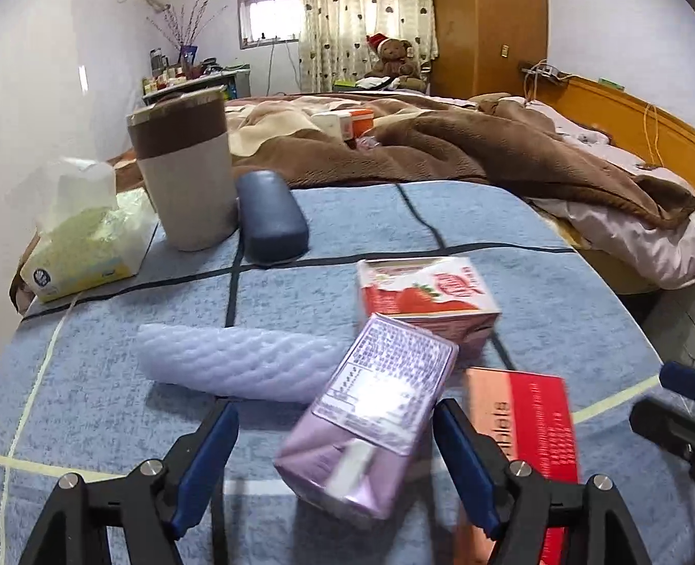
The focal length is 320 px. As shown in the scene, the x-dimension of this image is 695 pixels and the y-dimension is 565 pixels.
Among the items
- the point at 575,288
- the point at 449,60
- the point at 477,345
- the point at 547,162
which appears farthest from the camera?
the point at 449,60

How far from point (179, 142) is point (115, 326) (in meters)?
0.15

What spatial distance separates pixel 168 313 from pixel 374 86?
7.240 feet

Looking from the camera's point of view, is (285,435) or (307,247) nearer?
(285,435)

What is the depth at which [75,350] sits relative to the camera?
0.17 meters

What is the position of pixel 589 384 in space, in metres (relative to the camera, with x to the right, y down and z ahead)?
(0.152, 0.057, 0.147)

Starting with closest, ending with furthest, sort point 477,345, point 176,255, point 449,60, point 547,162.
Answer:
point 477,345, point 176,255, point 547,162, point 449,60

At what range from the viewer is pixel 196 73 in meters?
1.73

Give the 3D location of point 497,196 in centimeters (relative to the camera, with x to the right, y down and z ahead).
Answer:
(17.9, -10.7, 34.2)

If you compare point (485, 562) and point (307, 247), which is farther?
point (307, 247)

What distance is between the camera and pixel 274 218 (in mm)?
248

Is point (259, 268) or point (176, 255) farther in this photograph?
point (176, 255)

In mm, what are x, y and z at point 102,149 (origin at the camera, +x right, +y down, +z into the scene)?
(-1336, -804, 1259)

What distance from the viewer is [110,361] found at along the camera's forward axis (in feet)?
0.53

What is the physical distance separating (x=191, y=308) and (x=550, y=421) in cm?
22.6

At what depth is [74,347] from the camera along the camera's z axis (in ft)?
0.56

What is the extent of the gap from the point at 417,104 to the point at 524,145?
1033mm

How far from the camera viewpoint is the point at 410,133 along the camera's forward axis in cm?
59.9

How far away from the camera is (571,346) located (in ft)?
0.56

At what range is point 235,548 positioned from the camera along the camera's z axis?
0.09 m

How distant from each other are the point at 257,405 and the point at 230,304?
0.265 feet

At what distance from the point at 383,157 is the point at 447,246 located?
1.056ft

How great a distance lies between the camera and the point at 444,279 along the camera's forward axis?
0.568 ft
